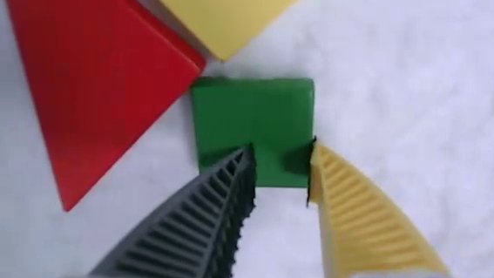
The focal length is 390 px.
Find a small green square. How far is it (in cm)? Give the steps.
Location: (253, 117)
Endpoints: (194, 131), (313, 133)
Span in the image = sqrt((313 - 194)**2 + (133 - 131)**2) = 119 px
True span ~ 3.6 cm
Depth = focal length * true span / span in the image = 390 * 3.6 / 119 = 11.8 cm
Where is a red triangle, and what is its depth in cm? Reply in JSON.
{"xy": [87, 73], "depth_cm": 11.4}
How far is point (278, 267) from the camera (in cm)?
14.6
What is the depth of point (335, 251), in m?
0.087
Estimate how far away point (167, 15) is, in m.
0.114
